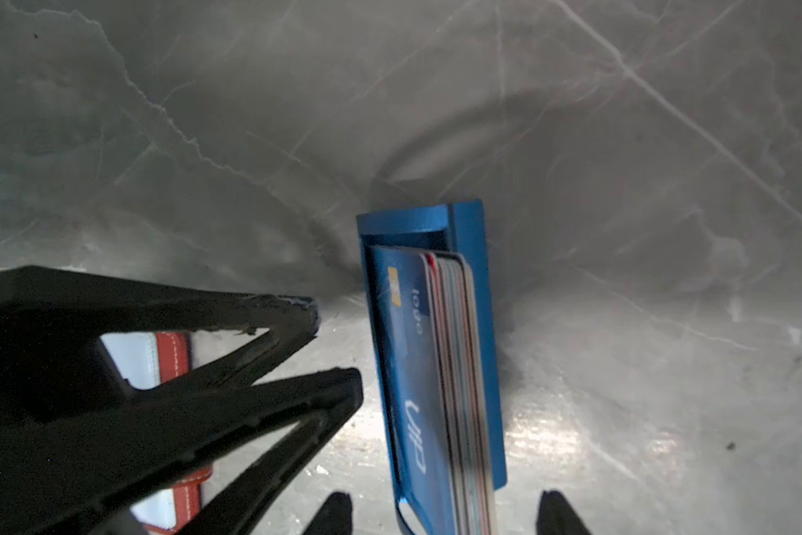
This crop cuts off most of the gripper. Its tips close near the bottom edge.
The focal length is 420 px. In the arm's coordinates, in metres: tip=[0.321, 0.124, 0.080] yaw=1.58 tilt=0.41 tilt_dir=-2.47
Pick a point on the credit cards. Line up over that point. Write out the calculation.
Credit cards: pixel (456, 397)
Where the gripper would land: (451, 470)
Offset right in the picture: about 0.001 m
Offset up in the picture: about 0.020 m
Picture right, in the arm's axes = (cos(yaw), sin(yaw)) = (cos(1.58), sin(1.58)) = (-0.009, 1.000)
Picture up, in the arm's axes = (-sin(yaw), cos(yaw)) = (-1.000, -0.009)
Move = offset right * picture right + offset up * picture up = 0.001 * (-0.009, 1.000) + 0.020 * (-1.000, -0.009) = (-0.020, 0.001) m
Goal = tip + move = (0.321, 0.124) + (-0.020, 0.001) = (0.301, 0.125) m
Length of the move = sqrt((-0.020)^2 + 0.001^2) = 0.02002 m
Lined up already (within 0.02 m)? 0.02002 >= 0.02, so no
